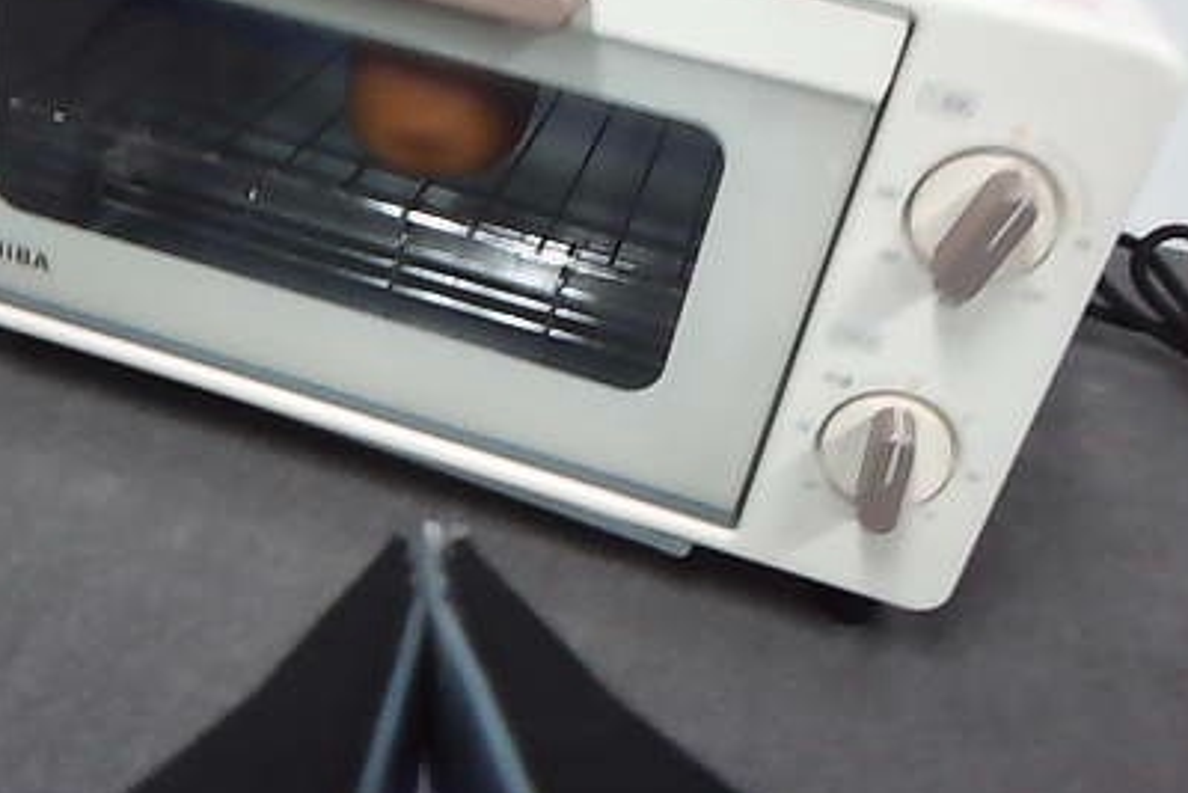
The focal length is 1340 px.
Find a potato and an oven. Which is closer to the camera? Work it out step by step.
Potato: at (432, 114), depth: about 37.7 cm
Oven: at (360, 346), depth: about 41.7 cm
Depths: 37.7 < 41.7
Closer: potato
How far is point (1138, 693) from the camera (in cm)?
43.1
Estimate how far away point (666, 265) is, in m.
0.377
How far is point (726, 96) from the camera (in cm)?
34.9
